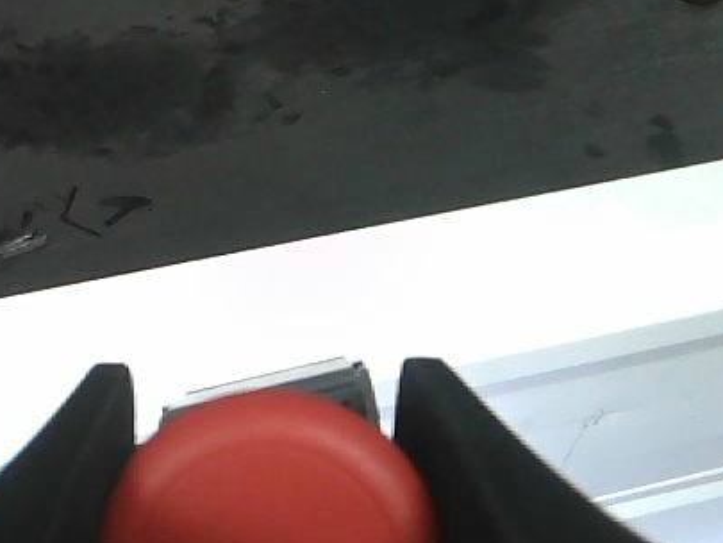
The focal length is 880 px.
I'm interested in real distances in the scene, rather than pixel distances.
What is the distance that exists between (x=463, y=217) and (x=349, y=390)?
15.5cm

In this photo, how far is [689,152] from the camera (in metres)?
0.39

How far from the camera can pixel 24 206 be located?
351 mm

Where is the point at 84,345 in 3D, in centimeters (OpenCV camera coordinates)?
(-9.3, 2.5, 29.3)

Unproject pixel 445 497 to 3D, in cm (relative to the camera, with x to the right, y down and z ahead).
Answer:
(0.9, 2.4, 9.8)

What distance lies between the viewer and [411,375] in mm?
113

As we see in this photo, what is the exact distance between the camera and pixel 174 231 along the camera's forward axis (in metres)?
0.35

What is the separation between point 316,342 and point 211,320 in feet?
0.12

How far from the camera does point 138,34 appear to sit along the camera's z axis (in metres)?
0.42

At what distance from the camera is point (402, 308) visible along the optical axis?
0.31 m

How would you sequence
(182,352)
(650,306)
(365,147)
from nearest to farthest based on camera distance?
(182,352), (650,306), (365,147)

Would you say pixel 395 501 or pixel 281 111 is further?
pixel 281 111

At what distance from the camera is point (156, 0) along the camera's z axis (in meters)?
0.43

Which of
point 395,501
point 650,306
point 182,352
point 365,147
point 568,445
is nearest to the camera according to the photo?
point 395,501

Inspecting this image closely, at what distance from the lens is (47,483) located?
0.08m

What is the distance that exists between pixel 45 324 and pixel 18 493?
0.743ft

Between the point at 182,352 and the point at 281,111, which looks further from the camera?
the point at 281,111

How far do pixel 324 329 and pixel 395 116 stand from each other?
0.421ft

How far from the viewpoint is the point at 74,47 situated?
408 millimetres

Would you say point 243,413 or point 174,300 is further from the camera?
point 174,300

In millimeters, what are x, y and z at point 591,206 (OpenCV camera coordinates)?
(85, -25, 340)

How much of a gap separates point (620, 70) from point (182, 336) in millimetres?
245

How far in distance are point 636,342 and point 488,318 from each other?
0.06m
